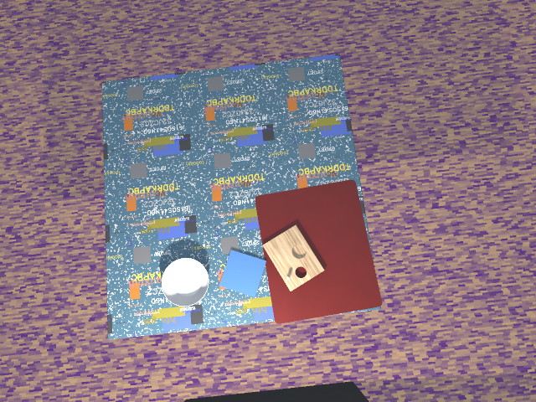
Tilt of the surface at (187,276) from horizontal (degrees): 0 degrees
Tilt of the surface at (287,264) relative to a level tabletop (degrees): 0 degrees
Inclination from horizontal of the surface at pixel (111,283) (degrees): 1 degree
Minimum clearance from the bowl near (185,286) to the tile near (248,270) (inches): 1.4in
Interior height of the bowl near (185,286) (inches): 1.2in
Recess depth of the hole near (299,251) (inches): 0.4in
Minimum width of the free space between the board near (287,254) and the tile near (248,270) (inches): 0.5in
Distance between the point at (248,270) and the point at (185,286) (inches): 7.0in
